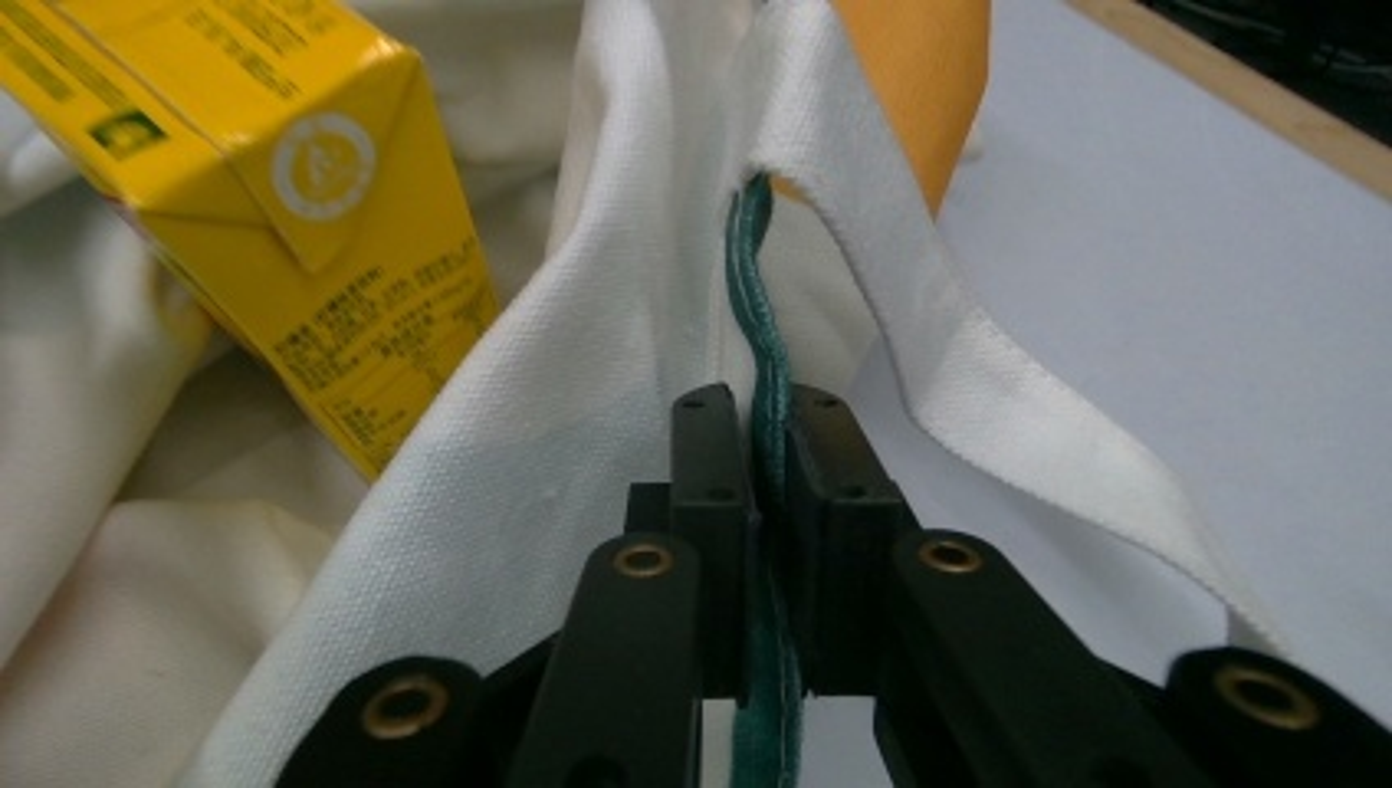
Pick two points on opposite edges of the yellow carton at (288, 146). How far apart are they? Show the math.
Physical size ~ 3.9 cm
Opposite edges: (172, 254), (401, 43)
Size in pixels = sqrt((401 - 172)**2 + (254 - 43)**2) = 311 px
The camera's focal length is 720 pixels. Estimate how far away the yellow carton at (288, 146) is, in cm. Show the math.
Distance from the camera = focal length * physical size / size in pixels = 720 * 3.9 / 311 = 9.0 cm
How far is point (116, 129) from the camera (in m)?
0.083
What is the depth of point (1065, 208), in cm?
23.2
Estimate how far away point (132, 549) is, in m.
0.139
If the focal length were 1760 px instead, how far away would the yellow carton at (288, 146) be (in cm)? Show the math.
Distance from the camera = focal length * physical size / size in pixels = 1760 * 3.9 / 311 = 22.1 cm
